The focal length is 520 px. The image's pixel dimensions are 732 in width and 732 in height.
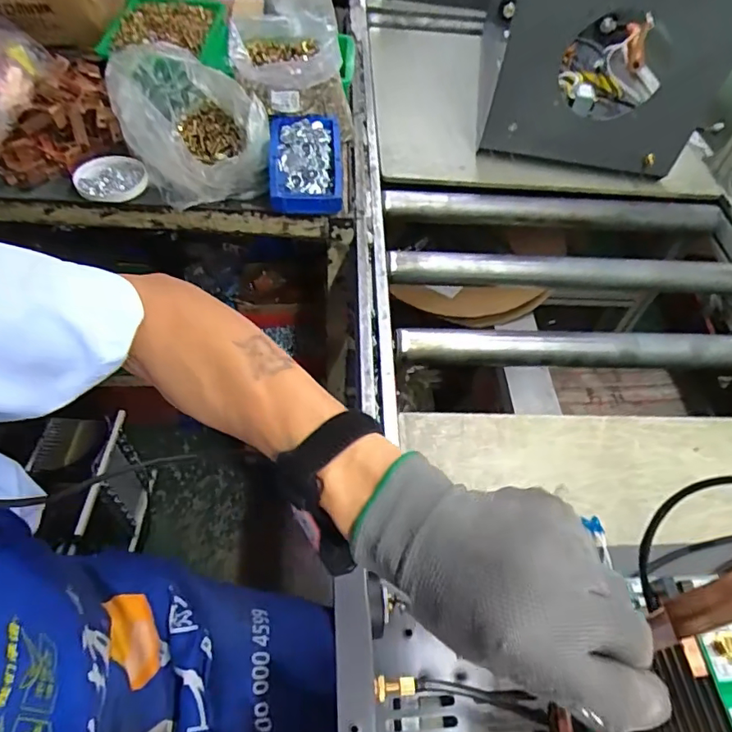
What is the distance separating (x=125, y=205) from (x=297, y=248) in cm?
43.2

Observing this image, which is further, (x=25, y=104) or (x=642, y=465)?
(x=25, y=104)

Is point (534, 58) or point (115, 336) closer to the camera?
point (115, 336)

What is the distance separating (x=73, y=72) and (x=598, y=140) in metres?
0.837

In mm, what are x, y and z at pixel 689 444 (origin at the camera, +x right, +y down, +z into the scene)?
(369, 89, 596)

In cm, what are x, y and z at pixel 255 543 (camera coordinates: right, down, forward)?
(-25.7, 41.4, 121.6)

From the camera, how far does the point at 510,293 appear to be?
0.974m

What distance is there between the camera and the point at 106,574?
50.4 cm

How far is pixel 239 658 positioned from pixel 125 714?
10.0 cm

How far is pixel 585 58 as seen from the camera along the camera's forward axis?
1.088 m

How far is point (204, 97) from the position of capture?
77.3 centimetres

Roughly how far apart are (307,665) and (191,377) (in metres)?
0.327

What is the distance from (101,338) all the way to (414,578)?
0.227 m

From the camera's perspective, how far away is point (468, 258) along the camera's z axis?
783mm

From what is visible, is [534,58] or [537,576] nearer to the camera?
[537,576]

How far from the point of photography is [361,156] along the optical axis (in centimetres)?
87.1

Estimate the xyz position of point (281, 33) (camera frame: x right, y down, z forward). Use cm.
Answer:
(-12.0, -47.6, 74.8)

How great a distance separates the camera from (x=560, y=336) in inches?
27.53

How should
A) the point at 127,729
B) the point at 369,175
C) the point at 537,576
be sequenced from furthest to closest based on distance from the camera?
the point at 369,175, the point at 127,729, the point at 537,576

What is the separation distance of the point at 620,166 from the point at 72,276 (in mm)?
868

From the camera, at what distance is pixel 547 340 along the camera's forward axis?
0.696 meters

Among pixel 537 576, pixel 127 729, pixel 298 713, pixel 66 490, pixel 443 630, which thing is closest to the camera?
pixel 537 576

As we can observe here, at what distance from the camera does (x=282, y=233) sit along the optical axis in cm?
76.7
